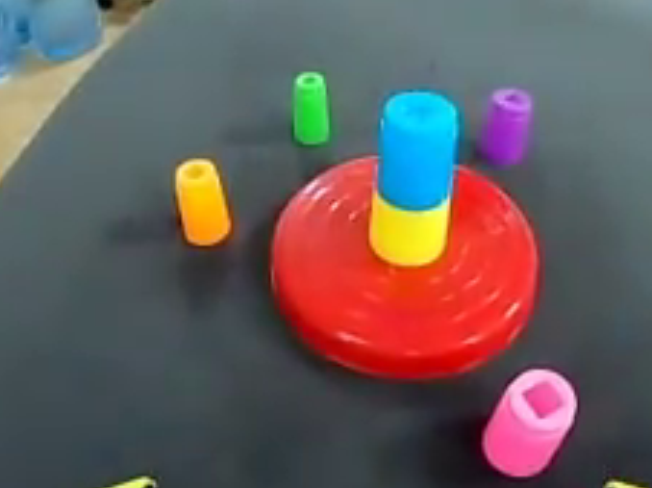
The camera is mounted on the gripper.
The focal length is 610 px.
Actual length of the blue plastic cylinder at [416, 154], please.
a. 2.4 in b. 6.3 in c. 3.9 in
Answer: a
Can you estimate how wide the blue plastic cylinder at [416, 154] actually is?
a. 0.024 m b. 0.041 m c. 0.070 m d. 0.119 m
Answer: b
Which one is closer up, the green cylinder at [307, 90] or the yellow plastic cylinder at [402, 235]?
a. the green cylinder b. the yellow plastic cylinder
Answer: b
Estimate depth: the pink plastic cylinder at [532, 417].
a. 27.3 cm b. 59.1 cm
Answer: a
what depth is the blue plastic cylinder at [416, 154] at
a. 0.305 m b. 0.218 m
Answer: a
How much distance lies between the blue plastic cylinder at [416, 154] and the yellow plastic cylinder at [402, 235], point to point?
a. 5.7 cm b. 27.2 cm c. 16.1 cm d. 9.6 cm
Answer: a
